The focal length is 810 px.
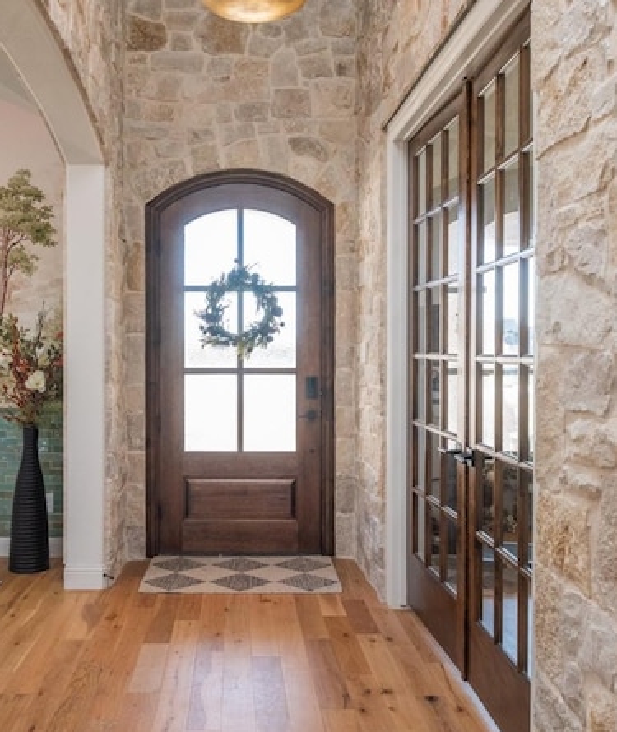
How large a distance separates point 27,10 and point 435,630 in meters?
2.83

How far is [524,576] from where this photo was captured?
8.03 ft

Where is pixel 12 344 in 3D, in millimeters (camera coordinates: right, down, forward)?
(-1745, -126, 4630)

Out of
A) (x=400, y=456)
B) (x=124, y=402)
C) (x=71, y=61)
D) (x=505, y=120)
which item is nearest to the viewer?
(x=505, y=120)

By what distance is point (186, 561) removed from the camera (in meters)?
4.64

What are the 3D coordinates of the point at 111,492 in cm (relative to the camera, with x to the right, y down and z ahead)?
(-106, 68, 423)

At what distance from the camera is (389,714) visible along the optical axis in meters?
2.71

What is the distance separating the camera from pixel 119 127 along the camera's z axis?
450 centimetres

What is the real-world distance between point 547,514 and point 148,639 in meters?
2.05

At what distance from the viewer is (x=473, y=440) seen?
2973 mm

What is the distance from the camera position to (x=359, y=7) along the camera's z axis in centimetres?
474

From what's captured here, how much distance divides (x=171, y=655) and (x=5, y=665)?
0.65 m

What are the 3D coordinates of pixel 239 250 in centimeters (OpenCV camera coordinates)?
(-42, -68, 482)

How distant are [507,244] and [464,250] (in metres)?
0.38

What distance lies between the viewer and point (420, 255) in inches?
150

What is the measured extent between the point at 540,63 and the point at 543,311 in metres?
0.58

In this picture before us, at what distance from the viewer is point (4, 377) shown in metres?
4.67

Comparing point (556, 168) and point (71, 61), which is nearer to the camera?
point (556, 168)

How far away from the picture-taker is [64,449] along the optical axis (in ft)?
13.4

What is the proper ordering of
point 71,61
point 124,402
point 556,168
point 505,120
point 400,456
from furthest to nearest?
point 124,402, point 400,456, point 71,61, point 505,120, point 556,168

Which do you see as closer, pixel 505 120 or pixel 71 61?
pixel 505 120

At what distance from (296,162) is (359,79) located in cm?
57

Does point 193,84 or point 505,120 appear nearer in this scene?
point 505,120
